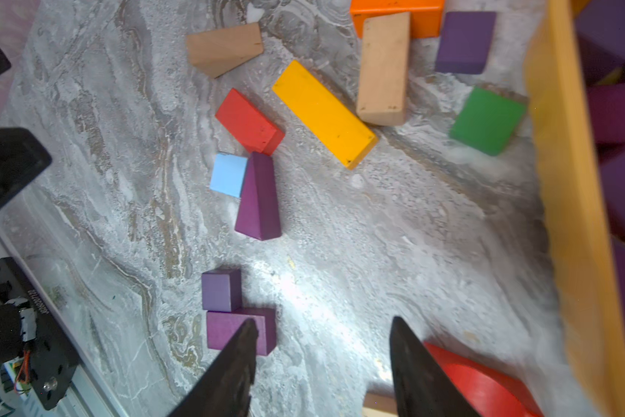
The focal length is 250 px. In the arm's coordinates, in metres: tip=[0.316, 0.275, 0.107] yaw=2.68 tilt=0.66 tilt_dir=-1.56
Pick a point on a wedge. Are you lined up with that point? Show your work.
Wedge: pixel (258, 198)
Going straight down, the gripper lands at: (363, 279)
Offset right in the image ≈ -0.071 m
Offset up in the image ≈ 0.054 m
Image right, in the arm's axes = (cos(yaw), sin(yaw)) = (cos(2.68), sin(2.68)) = (-0.895, 0.445)
Image up, in the arm's axes = (-sin(yaw), cos(yaw)) = (-0.445, -0.895)
Move = offset right · image right + offset up · image up = -0.071 · (-0.895, 0.445) + 0.054 · (-0.445, -0.895) = (0.040, -0.080) m
Goal = tip + move = (0.316, 0.275) + (0.040, -0.080) = (0.356, 0.195) m
Length of the move = √(0.040² + (-0.080)²) = 0.089 m
Lined up (within 0.02 m)? 0.089 ≥ 0.02, so no
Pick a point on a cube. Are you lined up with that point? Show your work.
Cube: pixel (464, 41)
Going straight down, the gripper lands at: (363, 279)
Offset right in the image ≈ 0.069 m
Offset up in the image ≈ 0.145 m
Image right, in the arm's axes = (cos(yaw), sin(yaw)) = (cos(2.68), sin(2.68)) = (-0.895, 0.445)
Image up, in the arm's axes = (-sin(yaw), cos(yaw)) = (-0.445, -0.895)
Move = offset right · image right + offset up · image up = 0.069 · (-0.895, 0.445) + 0.145 · (-0.445, -0.895) = (-0.126, -0.099) m
Goal = tip + move = (0.316, 0.275) + (-0.126, -0.099) = (0.190, 0.176) m
Length of the move = √((-0.126)² + (-0.099)²) = 0.160 m
Lined up (within 0.02 m)? 0.160 ≥ 0.02, so no
